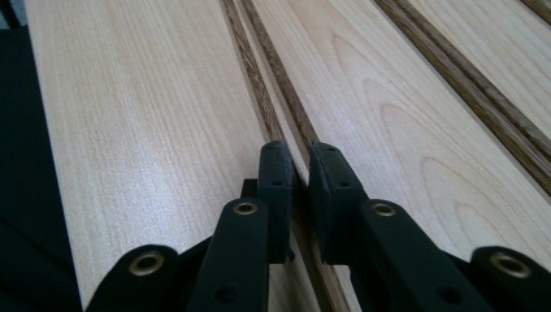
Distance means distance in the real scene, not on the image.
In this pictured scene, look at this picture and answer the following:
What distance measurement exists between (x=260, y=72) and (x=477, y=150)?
102 mm

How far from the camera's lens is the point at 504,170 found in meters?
0.116

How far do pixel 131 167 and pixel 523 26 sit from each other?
0.208 m

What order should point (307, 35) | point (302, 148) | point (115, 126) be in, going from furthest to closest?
1. point (307, 35)
2. point (115, 126)
3. point (302, 148)

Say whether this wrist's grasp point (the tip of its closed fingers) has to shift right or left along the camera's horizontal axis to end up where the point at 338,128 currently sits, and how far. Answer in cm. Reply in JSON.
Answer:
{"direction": "right", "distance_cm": 1.9}

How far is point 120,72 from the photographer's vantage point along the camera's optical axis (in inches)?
5.22

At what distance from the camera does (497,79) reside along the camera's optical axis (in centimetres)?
13.6

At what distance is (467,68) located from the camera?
0.138 metres

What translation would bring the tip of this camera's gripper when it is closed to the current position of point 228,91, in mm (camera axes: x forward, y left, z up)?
(17, 30, 36)

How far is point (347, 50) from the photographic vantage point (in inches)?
5.56

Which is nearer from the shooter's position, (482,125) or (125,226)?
(125,226)

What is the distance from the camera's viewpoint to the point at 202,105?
126 mm

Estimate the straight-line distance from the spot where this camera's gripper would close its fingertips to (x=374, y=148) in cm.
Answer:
3.5

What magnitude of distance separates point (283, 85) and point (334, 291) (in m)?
0.089

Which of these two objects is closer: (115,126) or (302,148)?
(302,148)

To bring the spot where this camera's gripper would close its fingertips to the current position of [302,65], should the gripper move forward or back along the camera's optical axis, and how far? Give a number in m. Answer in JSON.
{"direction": "forward", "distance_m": 0.024}

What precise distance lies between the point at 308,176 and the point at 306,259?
0.027 meters

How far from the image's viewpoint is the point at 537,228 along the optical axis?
107 mm

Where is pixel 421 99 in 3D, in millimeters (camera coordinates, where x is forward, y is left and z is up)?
(130, -68, 26)

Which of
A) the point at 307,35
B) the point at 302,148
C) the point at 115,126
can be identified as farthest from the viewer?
the point at 307,35

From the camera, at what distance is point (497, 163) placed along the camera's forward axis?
0.118 metres

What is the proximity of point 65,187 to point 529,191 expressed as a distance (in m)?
0.184

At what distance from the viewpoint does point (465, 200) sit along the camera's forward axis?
0.111 meters

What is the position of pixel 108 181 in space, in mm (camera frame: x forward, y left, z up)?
(111, 66, -10)

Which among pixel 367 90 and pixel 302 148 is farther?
pixel 367 90

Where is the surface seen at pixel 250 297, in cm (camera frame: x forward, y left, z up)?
(4.8, 0.4, -2.4)

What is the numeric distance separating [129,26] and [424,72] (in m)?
0.150
